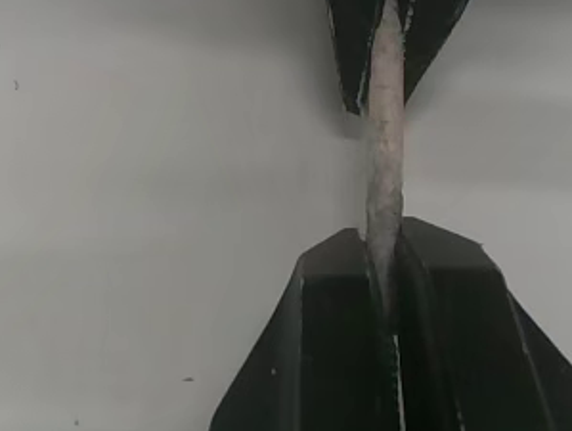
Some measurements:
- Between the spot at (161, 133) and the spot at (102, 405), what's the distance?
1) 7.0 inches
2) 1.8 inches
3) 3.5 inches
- 2)
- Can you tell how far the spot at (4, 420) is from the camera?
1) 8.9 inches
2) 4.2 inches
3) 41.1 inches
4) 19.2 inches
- 2)
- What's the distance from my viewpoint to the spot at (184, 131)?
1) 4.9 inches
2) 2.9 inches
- 1)
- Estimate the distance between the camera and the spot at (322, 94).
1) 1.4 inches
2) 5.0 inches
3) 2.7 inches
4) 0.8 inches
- 2)
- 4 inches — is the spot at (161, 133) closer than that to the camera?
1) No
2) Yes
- 1)
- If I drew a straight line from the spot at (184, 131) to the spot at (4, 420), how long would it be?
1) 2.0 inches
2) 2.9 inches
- 1)
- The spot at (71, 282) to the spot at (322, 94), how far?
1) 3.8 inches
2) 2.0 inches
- 2)
